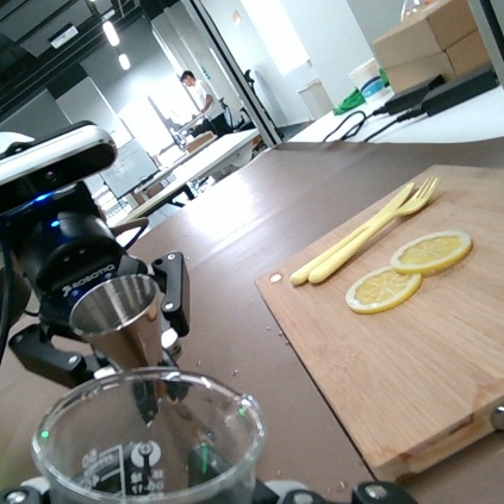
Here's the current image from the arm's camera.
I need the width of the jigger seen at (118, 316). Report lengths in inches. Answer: About 1.8 inches across.
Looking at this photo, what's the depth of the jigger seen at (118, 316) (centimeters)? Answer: Close to 23.3 centimeters.
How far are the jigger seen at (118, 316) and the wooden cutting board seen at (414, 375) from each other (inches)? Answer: It's about 6.6 inches.
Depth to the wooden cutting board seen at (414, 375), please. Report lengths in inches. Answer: The wooden cutting board seen at (414, 375) sits about 10.2 inches away.
